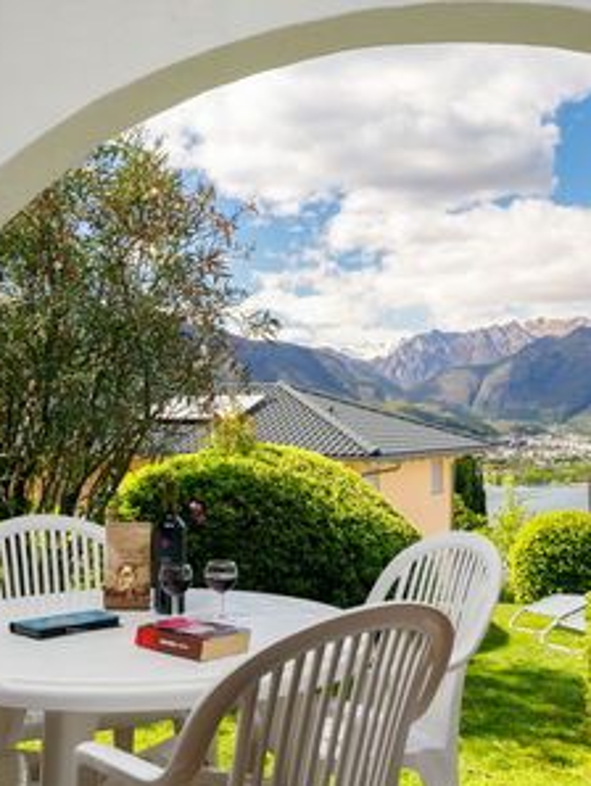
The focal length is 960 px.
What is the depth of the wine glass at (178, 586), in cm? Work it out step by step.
Edge pixels: (175, 562), (175, 616)
Real size: about 12.9 cm
Size in pixels = 616 - 562 = 54 px
Distance = focal length * real size / size in pixels = 960 * 12.9 / 54 = 229.3 cm
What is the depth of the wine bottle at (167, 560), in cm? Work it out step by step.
Edge pixels: (169, 510), (169, 615)
Real size: about 25.5 cm
Size in pixels = 615 - 510 = 105 px
Distance = focal length * real size / size in pixels = 960 * 25.5 / 105 = 233.1 cm
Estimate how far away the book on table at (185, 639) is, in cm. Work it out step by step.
Edge pixels: (135, 632), (249, 646)
Real size: about 23.3 cm
Size in pixels = sqrt((249 - 135)^2 + (646 - 632)^2) = 115 px
Distance = focal length * real size / size in pixels = 960 * 23.3 / 115 = 194.5 cm
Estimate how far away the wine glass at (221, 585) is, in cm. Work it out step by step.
Edge pixels: (221, 558), (221, 619)
Real size: about 14.3 cm
Size in pixels = 619 - 558 = 61 px
Distance = focal length * real size / size in pixels = 960 * 14.3 / 61 = 225.0 cm
